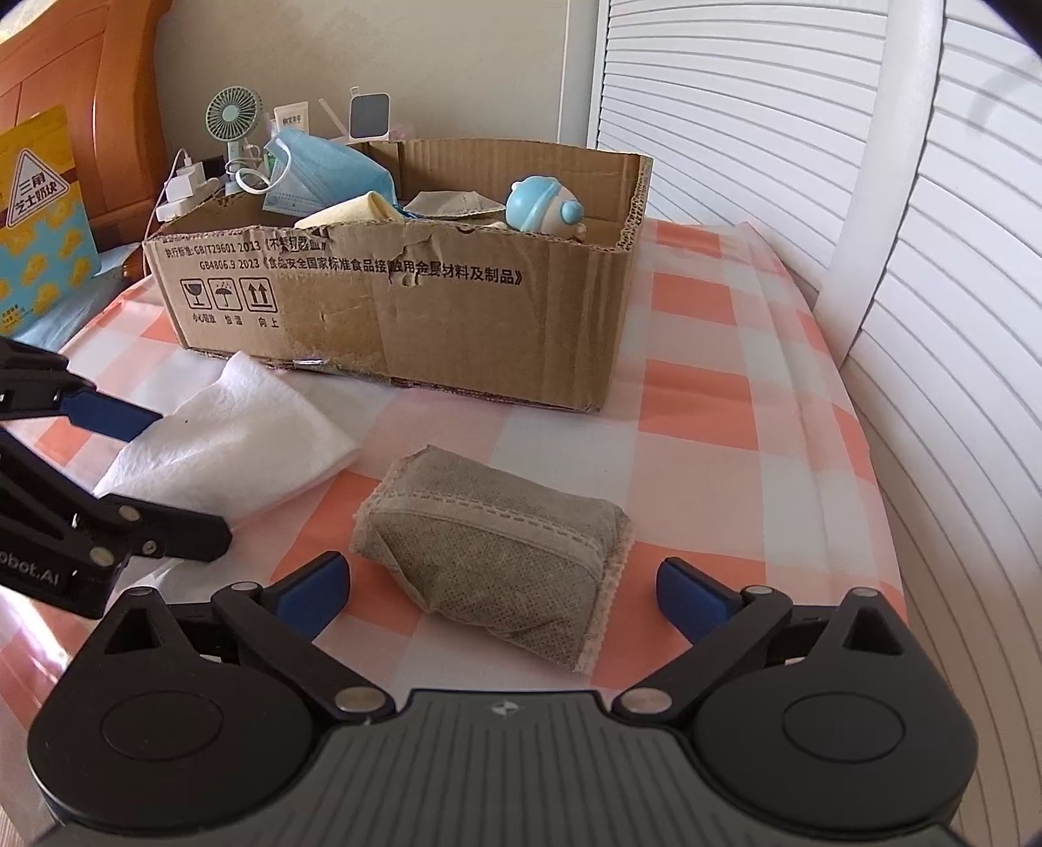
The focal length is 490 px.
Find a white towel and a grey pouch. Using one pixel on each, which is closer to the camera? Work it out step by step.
White towel: at (247, 442), depth ~ 17.3 cm
Grey pouch: at (497, 551), depth ~ 14.2 cm
Comparison: 14.2 < 17.3
Answer: grey pouch
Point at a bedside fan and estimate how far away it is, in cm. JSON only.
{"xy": [233, 113], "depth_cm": 58.4}
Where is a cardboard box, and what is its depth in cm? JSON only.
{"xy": [464, 307], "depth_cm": 18.4}
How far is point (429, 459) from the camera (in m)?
0.166
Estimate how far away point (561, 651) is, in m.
0.132
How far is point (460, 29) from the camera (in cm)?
68.9
